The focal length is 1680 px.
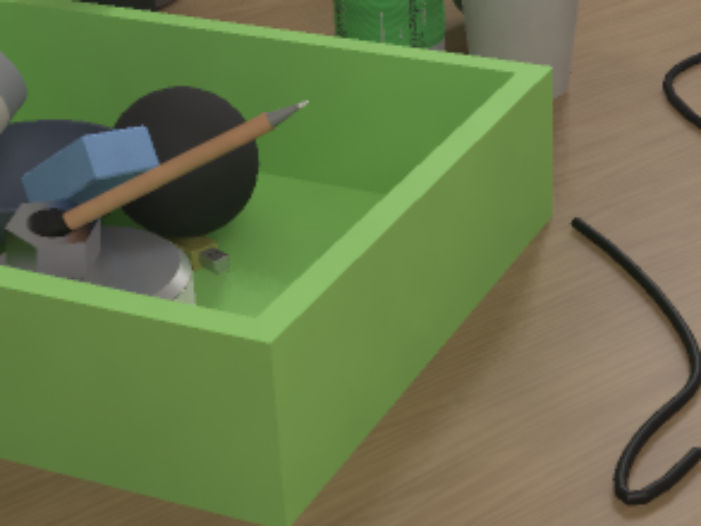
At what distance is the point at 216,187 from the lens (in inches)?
28.31

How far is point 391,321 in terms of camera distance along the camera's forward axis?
0.633m

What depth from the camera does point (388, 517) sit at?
0.585m

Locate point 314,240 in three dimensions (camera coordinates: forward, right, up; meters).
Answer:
(0.768, -0.016, 0.010)

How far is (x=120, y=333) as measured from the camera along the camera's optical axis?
0.575 metres

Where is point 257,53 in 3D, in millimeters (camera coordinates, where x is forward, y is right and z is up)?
(804, -44, 100)

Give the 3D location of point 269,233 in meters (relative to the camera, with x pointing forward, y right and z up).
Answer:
(0.777, -0.037, 0.014)

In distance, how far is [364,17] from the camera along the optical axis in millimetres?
931

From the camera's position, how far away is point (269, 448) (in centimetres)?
56.8

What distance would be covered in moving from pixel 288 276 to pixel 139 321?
0.176 metres

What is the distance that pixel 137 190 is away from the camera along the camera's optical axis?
661 mm

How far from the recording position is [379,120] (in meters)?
0.790

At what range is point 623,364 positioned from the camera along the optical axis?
66.5 cm
